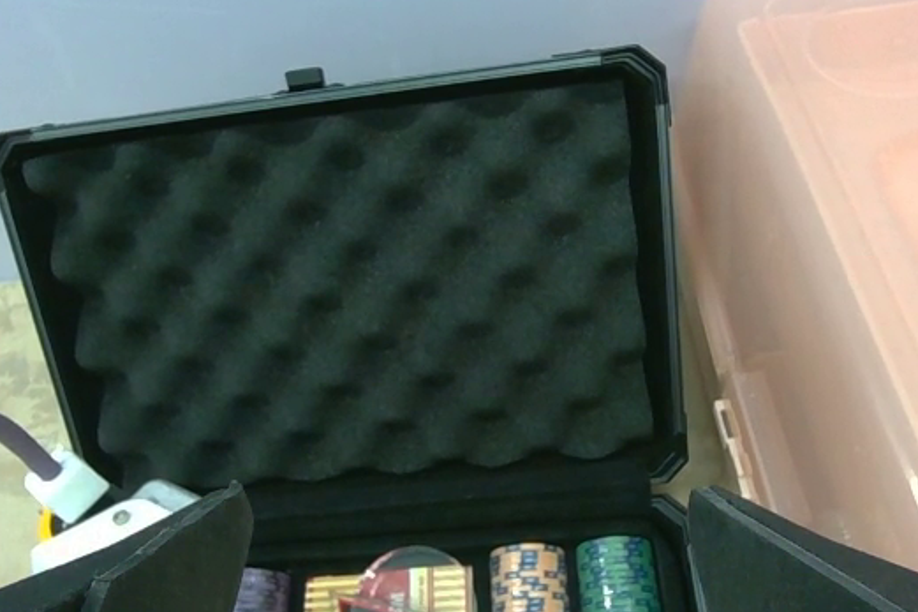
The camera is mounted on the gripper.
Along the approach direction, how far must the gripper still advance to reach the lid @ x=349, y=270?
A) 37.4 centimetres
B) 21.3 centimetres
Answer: B
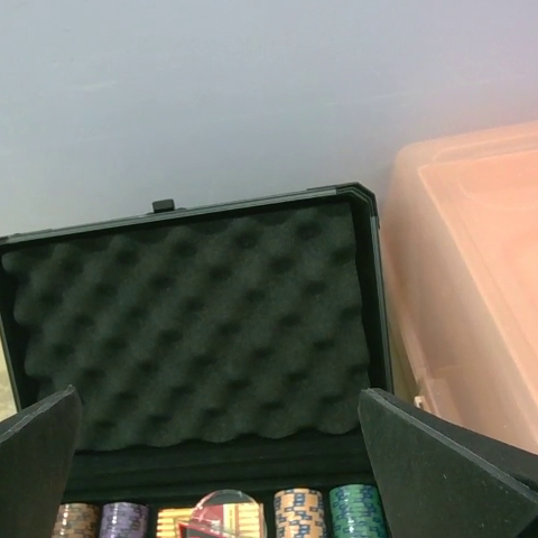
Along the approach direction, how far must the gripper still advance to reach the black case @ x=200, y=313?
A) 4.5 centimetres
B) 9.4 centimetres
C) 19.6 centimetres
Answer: C
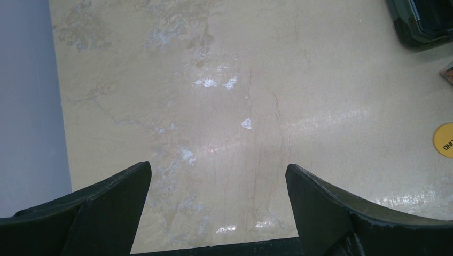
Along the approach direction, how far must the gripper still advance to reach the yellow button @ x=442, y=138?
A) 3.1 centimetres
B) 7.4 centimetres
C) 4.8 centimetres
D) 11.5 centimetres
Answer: D
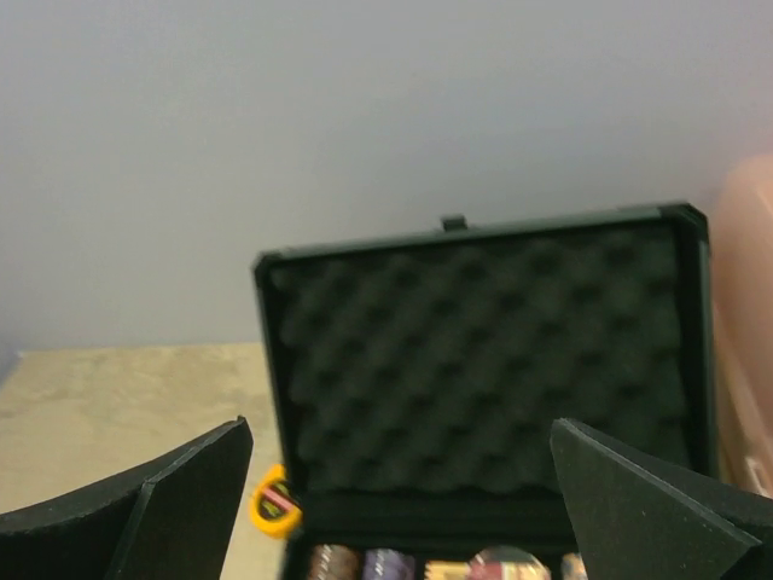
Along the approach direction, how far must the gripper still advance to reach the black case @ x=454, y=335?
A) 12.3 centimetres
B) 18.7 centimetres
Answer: B
